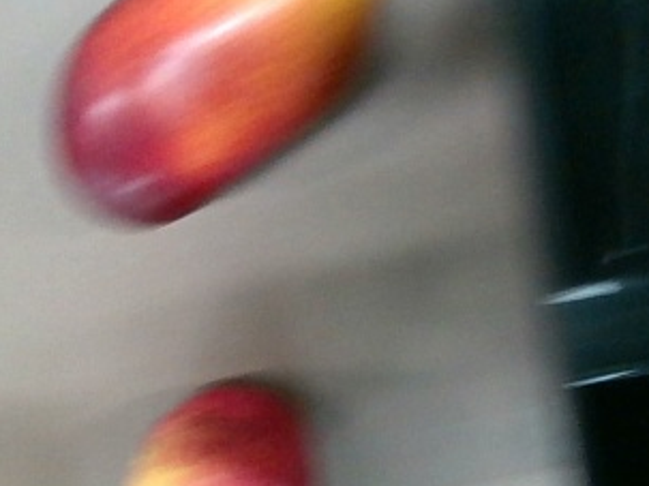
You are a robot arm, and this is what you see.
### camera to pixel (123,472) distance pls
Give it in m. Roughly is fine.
0.36 m from the camera.

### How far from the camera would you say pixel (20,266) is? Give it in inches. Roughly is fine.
Looks like 13 in.

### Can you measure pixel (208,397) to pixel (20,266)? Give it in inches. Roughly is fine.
Straight line: 3 in.

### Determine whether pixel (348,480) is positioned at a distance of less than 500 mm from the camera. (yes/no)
Yes.

